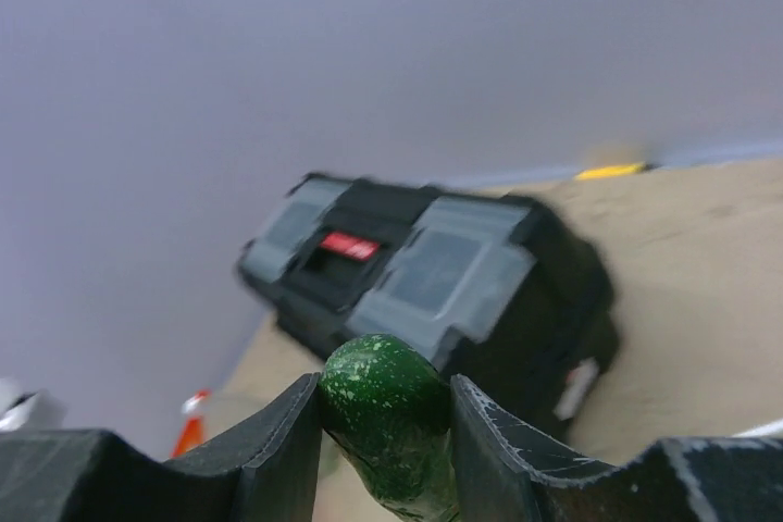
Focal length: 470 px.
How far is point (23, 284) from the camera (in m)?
0.65
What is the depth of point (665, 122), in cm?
53.9
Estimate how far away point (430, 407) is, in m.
0.13
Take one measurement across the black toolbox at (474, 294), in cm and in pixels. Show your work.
Physical span ~ 42.7 cm
Opposite edges: (266, 225), (617, 342)
Span in pixels = sqrt((617 - 266)**2 + (342 - 225)**2) = 370 px
